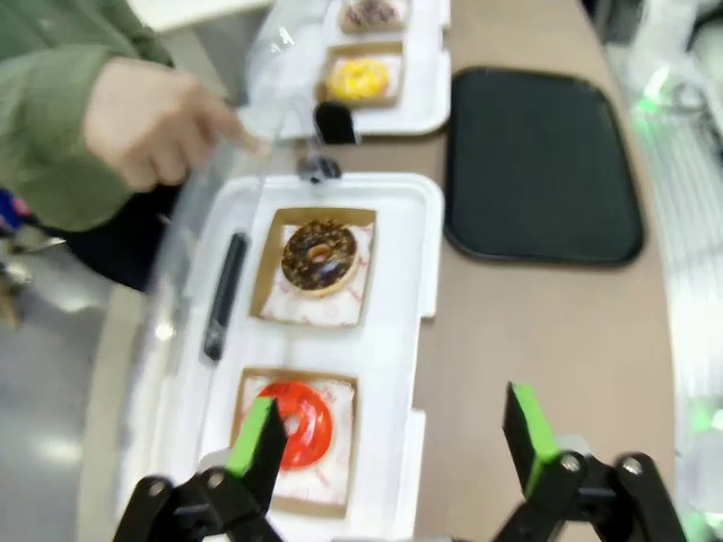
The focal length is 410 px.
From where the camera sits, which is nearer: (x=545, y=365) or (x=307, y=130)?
(x=545, y=365)

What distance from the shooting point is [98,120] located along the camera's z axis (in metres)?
0.233

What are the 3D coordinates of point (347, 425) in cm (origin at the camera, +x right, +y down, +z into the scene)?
(-1.4, 15.4, 40.7)

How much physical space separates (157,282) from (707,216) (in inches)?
33.22

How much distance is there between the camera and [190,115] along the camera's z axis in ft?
0.836

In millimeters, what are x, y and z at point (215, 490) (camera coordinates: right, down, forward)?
(-36, 53, 87)

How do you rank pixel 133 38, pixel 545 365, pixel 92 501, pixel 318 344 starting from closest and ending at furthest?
pixel 545 365 → pixel 318 344 → pixel 133 38 → pixel 92 501

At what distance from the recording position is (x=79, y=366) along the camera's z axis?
1574 millimetres

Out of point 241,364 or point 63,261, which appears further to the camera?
point 63,261

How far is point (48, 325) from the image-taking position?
169.4cm

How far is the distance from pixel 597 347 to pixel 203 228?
0.417 m

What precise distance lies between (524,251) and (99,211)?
0.678 metres

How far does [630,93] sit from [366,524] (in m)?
0.927

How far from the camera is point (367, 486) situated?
0.381 metres

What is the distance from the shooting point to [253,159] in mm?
337

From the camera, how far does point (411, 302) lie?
0.452 m

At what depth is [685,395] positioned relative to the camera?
46.0 cm

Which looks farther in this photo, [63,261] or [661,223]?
[63,261]

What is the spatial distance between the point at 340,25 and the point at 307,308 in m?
0.550

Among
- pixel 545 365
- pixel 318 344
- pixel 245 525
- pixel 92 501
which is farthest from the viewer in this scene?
pixel 92 501

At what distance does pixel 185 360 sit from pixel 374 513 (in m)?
0.246

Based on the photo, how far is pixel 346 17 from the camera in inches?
26.42

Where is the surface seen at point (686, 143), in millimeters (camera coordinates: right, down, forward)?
(658, -270, 610)
